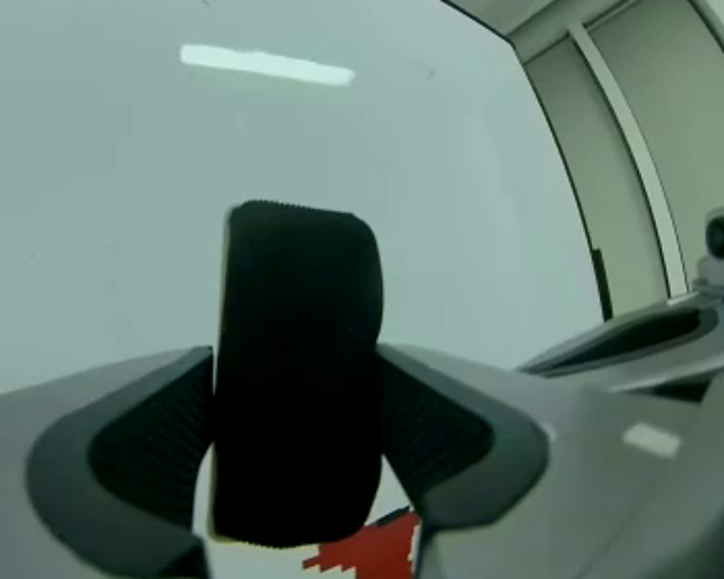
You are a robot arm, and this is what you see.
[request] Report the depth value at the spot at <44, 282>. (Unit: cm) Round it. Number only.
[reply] 13
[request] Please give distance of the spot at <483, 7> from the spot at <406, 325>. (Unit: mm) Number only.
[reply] 2041
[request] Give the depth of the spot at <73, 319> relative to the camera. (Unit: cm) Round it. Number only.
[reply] 14
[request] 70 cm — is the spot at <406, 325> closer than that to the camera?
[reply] Yes
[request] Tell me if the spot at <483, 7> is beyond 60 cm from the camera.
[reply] Yes
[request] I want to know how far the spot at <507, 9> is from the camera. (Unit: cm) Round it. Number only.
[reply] 135
